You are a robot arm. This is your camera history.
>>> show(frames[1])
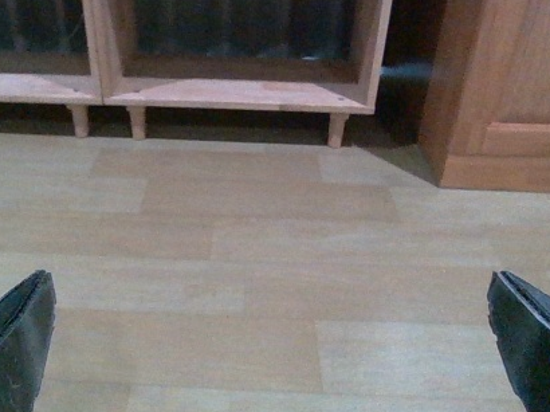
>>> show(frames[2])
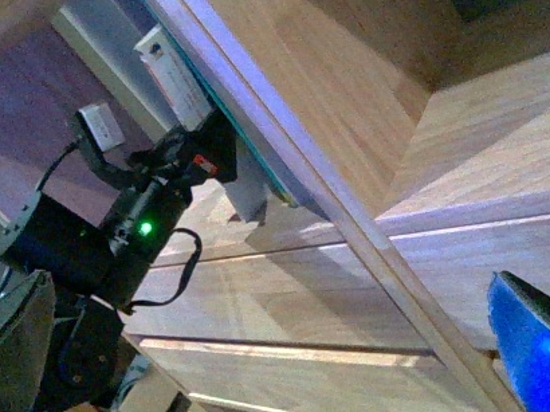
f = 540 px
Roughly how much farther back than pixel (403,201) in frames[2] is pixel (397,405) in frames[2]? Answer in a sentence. That's about 203 mm.
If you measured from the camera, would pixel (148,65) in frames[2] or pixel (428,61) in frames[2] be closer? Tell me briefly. Looks like pixel (148,65) in frames[2].
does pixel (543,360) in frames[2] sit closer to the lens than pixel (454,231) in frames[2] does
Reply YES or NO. YES
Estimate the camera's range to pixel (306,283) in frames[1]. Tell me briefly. 875 mm or so.
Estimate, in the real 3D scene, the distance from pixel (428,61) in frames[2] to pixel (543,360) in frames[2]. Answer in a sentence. I'd say 472 mm.
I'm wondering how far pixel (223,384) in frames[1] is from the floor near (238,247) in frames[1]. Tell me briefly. 272 mm
